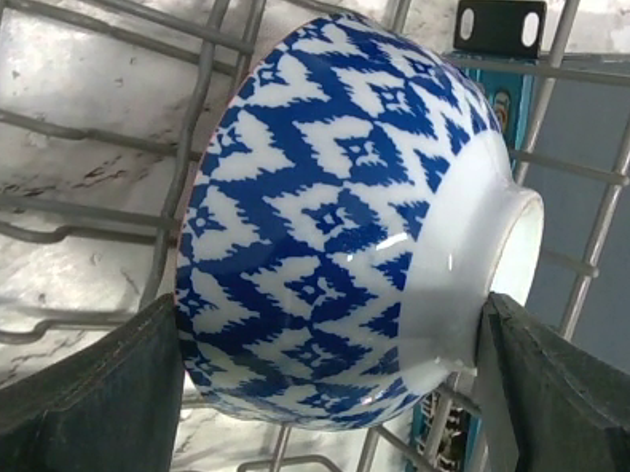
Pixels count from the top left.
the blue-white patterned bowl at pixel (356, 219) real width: 67 mm.
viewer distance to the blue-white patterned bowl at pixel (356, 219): 123 mm.
